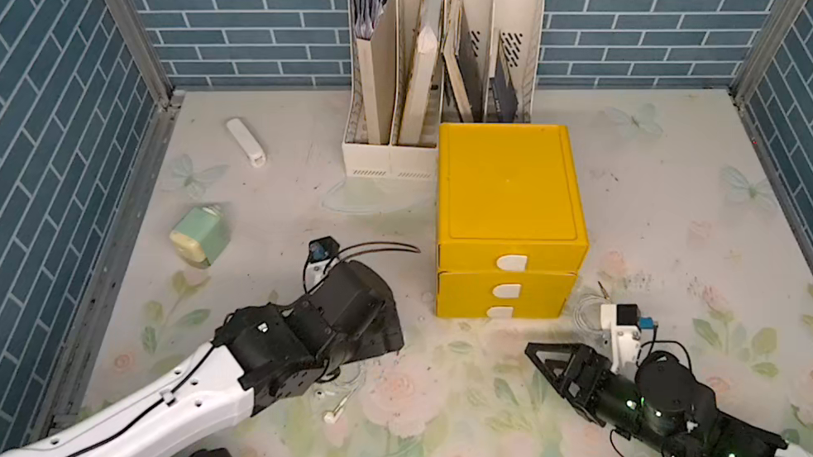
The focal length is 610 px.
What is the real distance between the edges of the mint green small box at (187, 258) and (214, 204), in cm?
9.3
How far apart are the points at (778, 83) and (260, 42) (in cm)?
99.7
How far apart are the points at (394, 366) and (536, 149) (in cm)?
37.4
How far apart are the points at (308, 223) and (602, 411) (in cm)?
54.9
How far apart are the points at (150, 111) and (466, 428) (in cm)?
87.9
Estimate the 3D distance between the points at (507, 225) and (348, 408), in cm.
34.4
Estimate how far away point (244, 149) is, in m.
1.097
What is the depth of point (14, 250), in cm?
82.1
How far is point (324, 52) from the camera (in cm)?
120.2
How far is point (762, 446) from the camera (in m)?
0.625
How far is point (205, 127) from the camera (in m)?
1.184
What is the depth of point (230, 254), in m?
0.992
